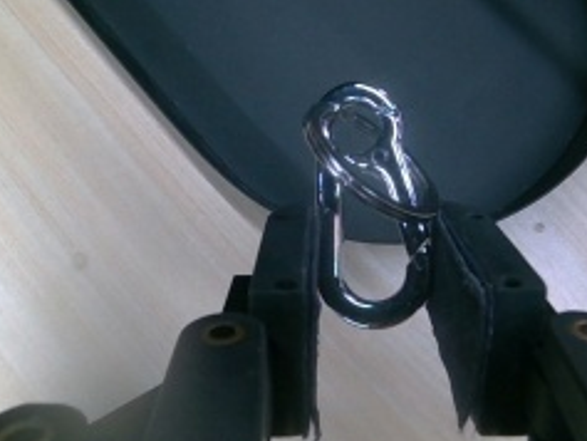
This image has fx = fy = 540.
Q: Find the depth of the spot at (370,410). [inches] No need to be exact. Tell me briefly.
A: The spot at (370,410) is at a depth of 7 in.
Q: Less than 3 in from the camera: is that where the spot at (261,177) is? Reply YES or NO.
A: NO
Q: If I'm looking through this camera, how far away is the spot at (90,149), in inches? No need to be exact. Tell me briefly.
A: From the lens, the spot at (90,149) is about 8 in away.
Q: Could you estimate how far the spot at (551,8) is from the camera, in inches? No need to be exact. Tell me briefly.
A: From where the picture was taken, the spot at (551,8) is about 7 in away.
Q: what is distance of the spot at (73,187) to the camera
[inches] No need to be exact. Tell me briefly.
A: The camera is separated from the spot at (73,187) by 8 in.
